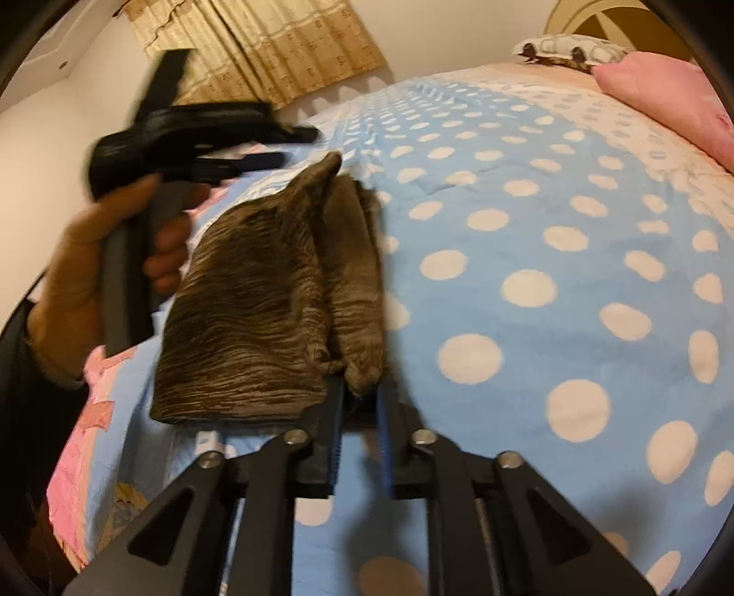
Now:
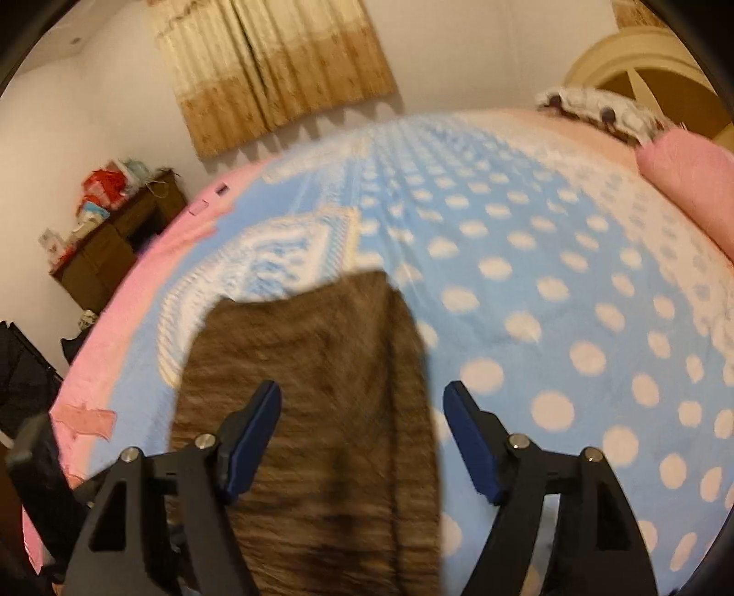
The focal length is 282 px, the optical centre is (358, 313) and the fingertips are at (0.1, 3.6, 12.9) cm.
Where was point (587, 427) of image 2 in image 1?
[523, 226]
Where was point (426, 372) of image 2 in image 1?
[382, 217]
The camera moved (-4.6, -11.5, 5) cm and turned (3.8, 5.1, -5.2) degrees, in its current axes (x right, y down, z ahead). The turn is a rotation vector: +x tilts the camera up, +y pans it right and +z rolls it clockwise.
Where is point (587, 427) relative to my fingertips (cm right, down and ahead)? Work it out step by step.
Match in image 1: (523, 226)
Lens distortion: too large to triangulate
Estimated depth ≈ 12.9 cm
Right of the camera ≈ 15.2 cm
Down from the camera ≈ 7.6 cm
Offset = (right, down, depth) − fingertips = (15.2, 7.6, 12.9) − (0.1, 3.6, 12.9) = (15.1, 4.0, 0.0) cm
Between the fingers? no
